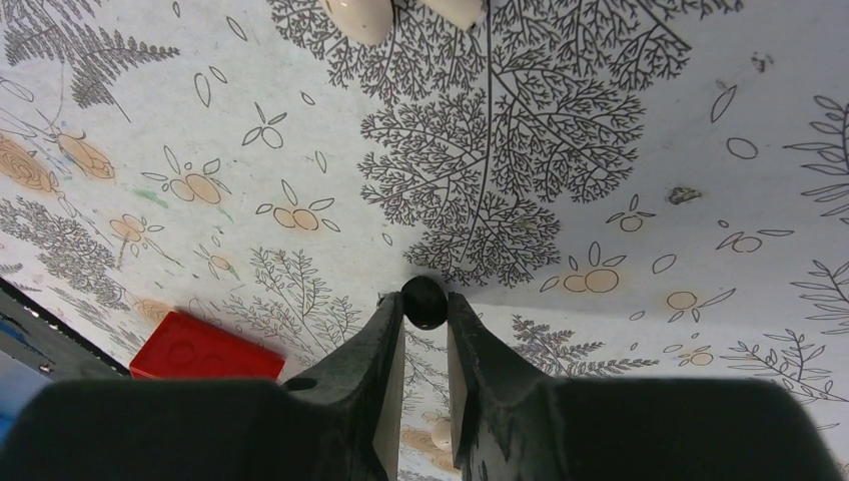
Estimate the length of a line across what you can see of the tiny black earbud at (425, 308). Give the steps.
True span ≈ 2.0 cm
Edge pixels: (421, 275), (428, 330)
Span in the image = √((428 − 421)² + (330 − 275)²) = 55 px
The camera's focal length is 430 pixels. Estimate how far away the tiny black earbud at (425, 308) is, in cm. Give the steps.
Depth = focal length × true span / span in the image = 430 × 2.0 / 55 = 15.6 cm
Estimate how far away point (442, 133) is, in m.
0.107
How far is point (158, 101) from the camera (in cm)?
12.2
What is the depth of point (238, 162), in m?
0.132
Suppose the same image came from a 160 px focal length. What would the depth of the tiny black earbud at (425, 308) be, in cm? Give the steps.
Depth = focal length × true span / span in the image = 160 × 2.0 / 55 = 5.8 cm
